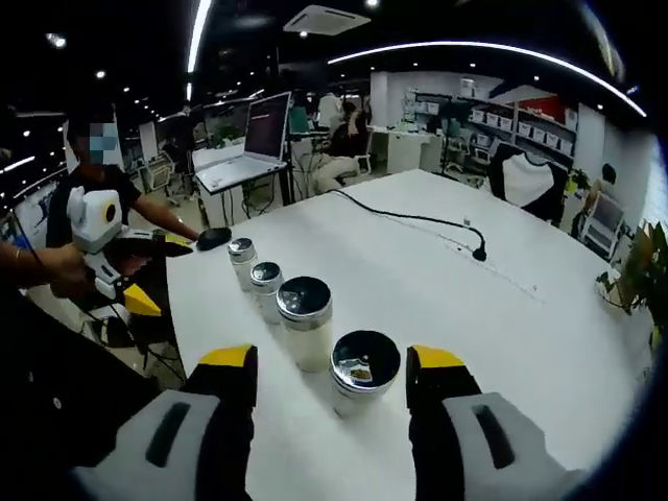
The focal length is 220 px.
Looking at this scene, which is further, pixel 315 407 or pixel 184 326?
pixel 184 326

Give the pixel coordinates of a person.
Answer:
[127,194]

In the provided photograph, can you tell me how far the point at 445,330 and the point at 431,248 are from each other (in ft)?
0.571

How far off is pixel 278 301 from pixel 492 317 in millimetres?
321

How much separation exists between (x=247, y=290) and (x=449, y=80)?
513.9cm

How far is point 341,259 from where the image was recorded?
15.08 inches

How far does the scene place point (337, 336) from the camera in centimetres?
27.5

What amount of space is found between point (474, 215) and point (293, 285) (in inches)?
20.14

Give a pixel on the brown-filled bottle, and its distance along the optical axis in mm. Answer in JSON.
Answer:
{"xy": [363, 371], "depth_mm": 131}

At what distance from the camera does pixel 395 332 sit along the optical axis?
0.274 meters

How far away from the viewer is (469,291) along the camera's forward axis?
31.2 centimetres

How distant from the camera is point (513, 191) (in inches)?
24.02

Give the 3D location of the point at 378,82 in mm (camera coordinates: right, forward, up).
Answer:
(777, 2791, 2747)

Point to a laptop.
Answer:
(245, 157)

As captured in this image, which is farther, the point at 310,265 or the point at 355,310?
the point at 310,265

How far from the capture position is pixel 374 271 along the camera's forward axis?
1.174 ft

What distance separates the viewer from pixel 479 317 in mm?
273

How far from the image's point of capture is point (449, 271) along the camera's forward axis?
348 mm

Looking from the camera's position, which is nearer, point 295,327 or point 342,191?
point 295,327

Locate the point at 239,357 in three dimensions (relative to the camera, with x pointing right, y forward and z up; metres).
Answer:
(-0.041, 0.084, -0.048)
